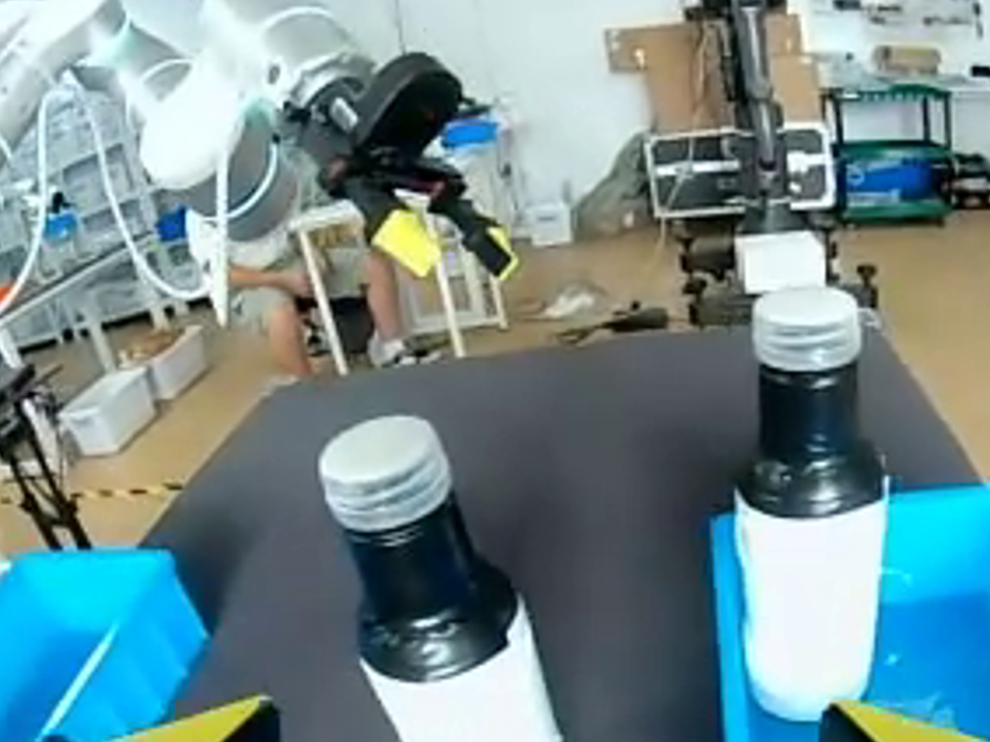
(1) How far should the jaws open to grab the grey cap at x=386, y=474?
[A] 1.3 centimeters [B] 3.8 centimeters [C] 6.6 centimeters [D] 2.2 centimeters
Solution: [B] 3.8 centimeters
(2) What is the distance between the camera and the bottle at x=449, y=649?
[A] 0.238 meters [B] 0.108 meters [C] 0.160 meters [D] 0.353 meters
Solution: [A] 0.238 meters
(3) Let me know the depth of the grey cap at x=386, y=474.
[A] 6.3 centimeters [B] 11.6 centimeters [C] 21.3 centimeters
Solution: [C] 21.3 centimeters
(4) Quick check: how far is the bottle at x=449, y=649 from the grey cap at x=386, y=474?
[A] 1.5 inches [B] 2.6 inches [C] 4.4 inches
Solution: [B] 2.6 inches
